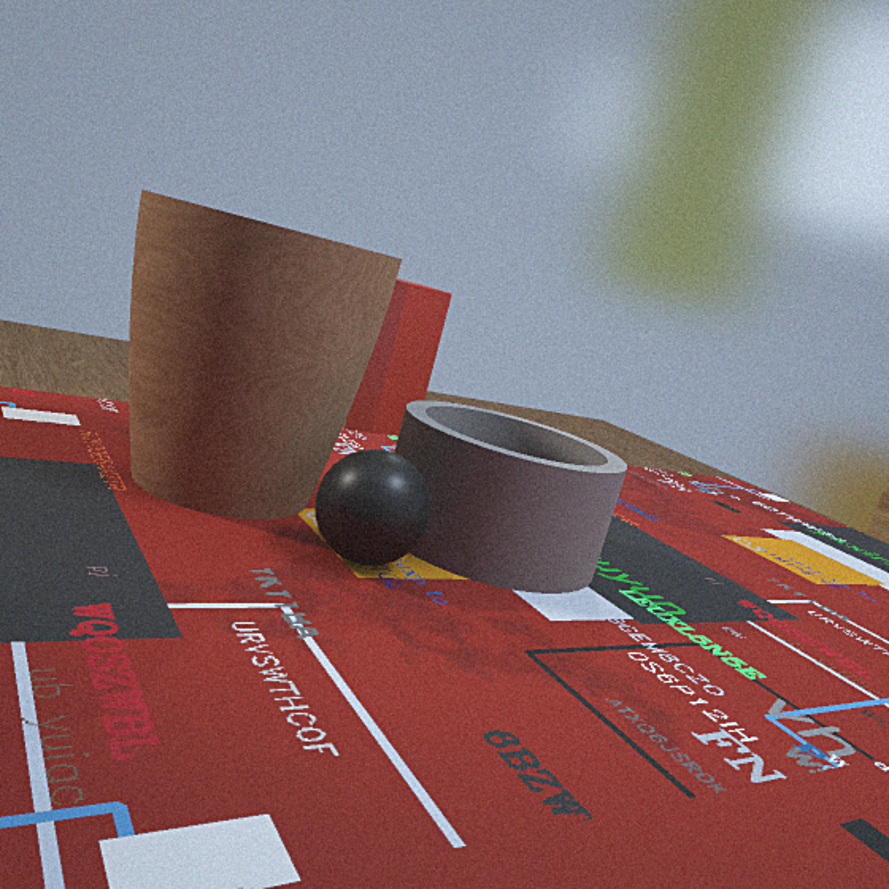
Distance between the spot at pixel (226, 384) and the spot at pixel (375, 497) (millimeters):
63 mm
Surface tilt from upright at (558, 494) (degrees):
0°
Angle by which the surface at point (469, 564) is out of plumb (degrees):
0°
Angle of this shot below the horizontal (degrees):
12°
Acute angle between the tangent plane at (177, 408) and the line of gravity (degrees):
9°
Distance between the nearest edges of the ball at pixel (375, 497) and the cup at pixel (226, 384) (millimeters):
16 mm
